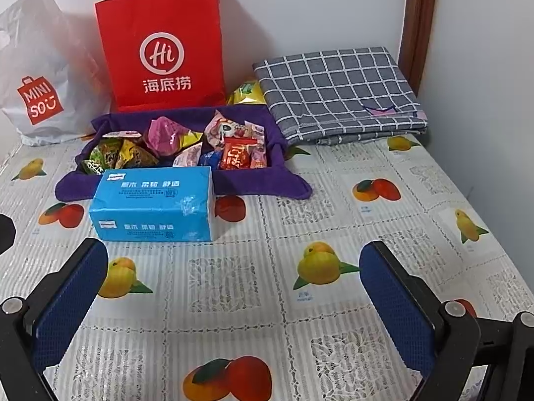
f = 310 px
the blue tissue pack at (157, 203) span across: 3.8 inches
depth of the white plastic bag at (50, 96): 20.7 inches
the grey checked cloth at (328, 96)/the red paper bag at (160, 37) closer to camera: the red paper bag
